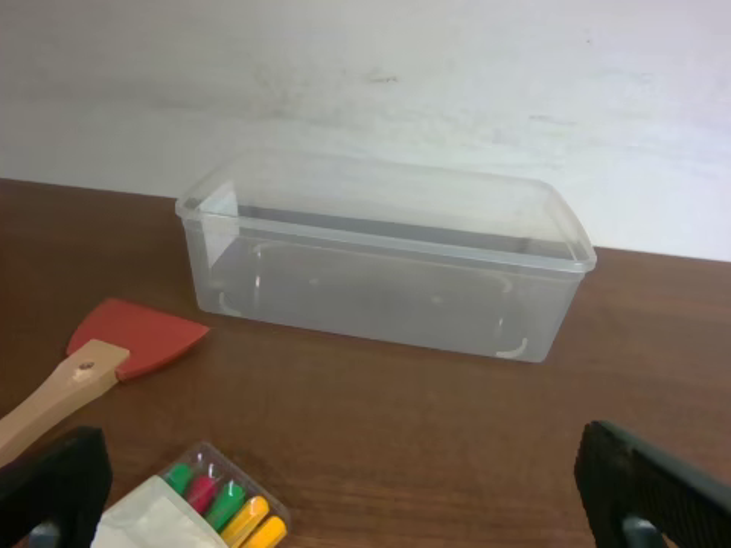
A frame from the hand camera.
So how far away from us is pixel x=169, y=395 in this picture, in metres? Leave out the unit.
0.338
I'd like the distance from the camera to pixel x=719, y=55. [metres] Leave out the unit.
0.518
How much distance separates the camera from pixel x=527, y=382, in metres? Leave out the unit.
0.387
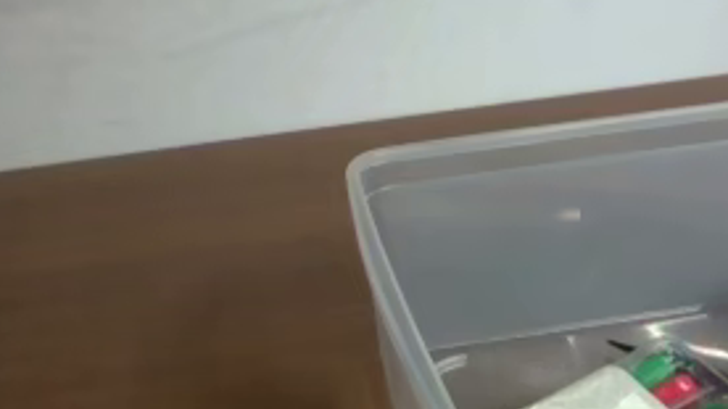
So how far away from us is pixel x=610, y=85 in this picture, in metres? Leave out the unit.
0.670
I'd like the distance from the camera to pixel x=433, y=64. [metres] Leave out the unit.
0.636
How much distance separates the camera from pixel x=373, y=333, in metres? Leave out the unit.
0.412
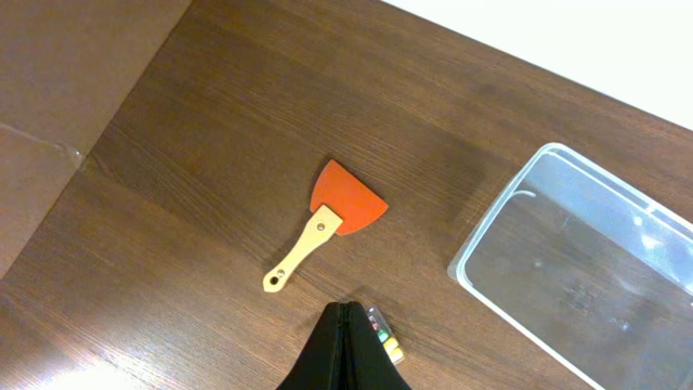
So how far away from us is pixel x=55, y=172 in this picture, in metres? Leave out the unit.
0.494
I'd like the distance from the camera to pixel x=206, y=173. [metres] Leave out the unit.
0.490
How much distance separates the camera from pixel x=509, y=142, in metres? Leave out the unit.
0.477
